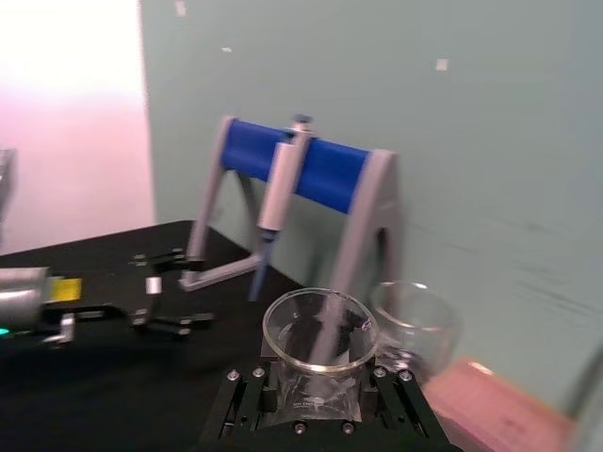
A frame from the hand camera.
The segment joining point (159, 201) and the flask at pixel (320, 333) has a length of 98.8 cm.
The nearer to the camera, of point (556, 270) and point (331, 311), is point (331, 311).
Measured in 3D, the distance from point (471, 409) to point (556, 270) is 15.7 cm.
